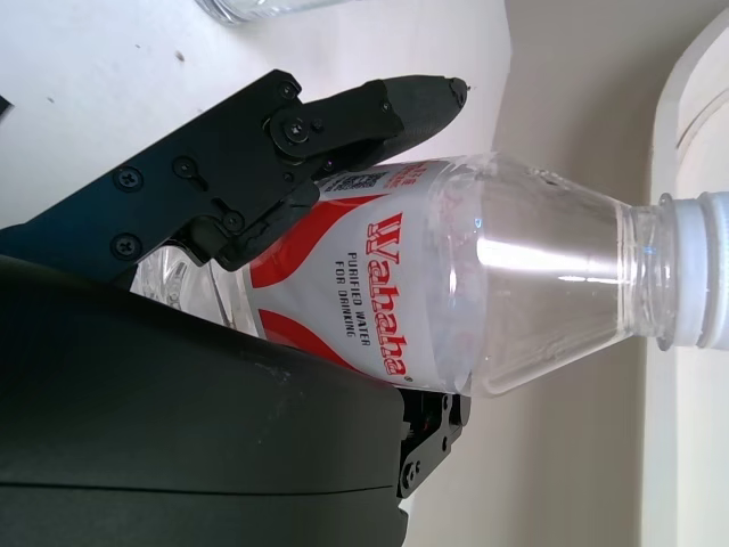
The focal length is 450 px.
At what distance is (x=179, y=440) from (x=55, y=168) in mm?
175

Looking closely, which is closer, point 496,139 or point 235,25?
point 235,25

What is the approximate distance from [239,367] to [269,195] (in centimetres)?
3.3

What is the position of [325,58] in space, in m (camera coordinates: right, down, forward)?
(-0.036, -0.159, 0.329)

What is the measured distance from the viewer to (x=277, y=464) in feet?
0.222

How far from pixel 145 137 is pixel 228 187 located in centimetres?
16.8

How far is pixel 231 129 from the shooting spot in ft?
0.259

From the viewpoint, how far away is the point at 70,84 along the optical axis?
0.182 meters

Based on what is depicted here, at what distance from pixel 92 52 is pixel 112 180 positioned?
16.4 cm

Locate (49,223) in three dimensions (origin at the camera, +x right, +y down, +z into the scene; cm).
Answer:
(-4.7, -0.7, 6.4)

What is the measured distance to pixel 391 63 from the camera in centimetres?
42.2

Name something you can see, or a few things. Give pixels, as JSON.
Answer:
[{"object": "label", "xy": [376, 285]}]

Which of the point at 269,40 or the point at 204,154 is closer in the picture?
the point at 204,154

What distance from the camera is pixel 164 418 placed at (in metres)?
0.055

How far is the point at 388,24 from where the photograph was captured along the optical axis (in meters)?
0.410

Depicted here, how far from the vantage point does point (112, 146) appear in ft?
0.657

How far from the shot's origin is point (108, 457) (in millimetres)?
50

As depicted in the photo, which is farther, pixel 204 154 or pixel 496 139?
pixel 496 139
